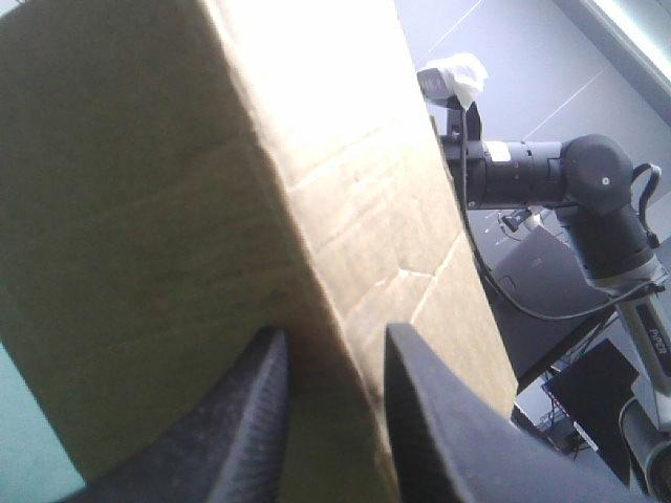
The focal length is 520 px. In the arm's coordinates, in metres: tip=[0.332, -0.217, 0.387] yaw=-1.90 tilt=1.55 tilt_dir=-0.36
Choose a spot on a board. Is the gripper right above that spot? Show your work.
Board: pixel (158, 210)
Where the gripper would land: (338, 361)
Gap right in the image ≈ -0.053 m
Gap up in the image ≈ 0.006 m
Image right, in the arm's axes = (cos(yaw), sin(yaw)) = (cos(-1.90), sin(-1.90)) = (-0.323, -0.946)
Image up, in the arm's axes = (-sin(yaw), cos(yaw)) = (0.946, -0.323)
Move = gap right · image right + gap up · image up = -0.053 · (-0.323, -0.946) + 0.006 · (0.946, -0.323) = (0.023, 0.048) m
New position = tip + move = (0.332, -0.217) + (0.023, 0.048) = (0.355, -0.169) m
Length of the move = √(0.023² + 0.048²) = 0.053 m
Lined up (within 0.02 m)? 0.053 ≥ 0.02, so no
